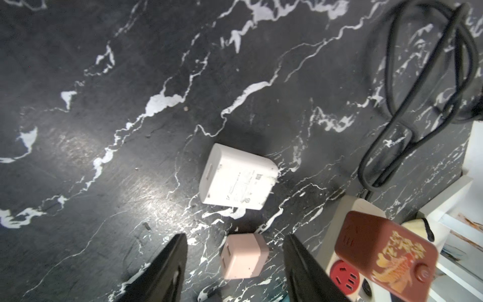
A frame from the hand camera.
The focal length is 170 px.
Looking through the camera, the white charger is about 138 mm away.
To aim the arm at the white charger, jog it 2 mm right and 4 mm up.
